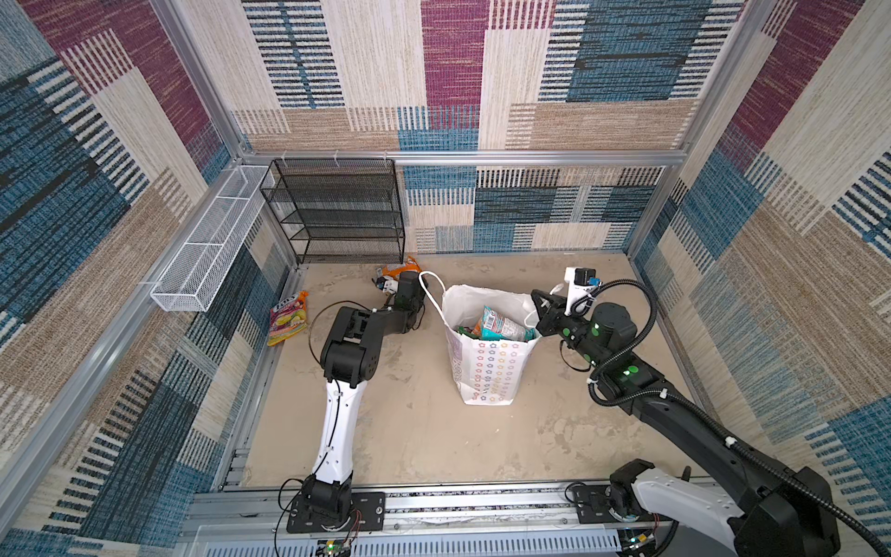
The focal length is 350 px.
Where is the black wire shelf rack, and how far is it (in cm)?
(331, 210), 113.2 cm
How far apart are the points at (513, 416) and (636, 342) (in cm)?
41.6
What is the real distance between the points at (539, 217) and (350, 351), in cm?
80.9
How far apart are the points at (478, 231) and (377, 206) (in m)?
0.35
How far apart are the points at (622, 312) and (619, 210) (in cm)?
71.2
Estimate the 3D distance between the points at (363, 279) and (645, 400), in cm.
88.6
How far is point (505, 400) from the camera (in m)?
0.90
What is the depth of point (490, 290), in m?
0.81
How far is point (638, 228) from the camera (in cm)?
120.8
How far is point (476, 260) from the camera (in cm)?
123.5
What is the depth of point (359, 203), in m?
1.12
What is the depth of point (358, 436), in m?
0.85
